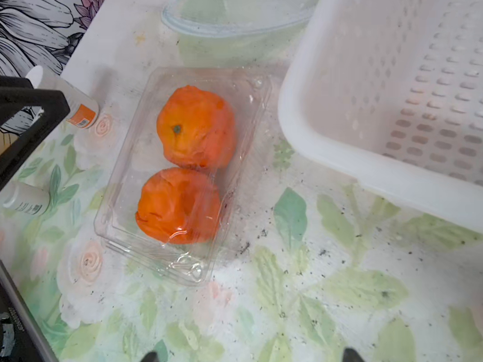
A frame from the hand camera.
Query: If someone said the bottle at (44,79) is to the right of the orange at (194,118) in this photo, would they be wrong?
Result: Yes.
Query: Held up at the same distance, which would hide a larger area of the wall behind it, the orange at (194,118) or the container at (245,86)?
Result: The container.
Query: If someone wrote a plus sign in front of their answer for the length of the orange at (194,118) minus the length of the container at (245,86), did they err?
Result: Yes.
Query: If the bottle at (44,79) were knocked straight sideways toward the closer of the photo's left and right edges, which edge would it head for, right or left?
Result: Left.
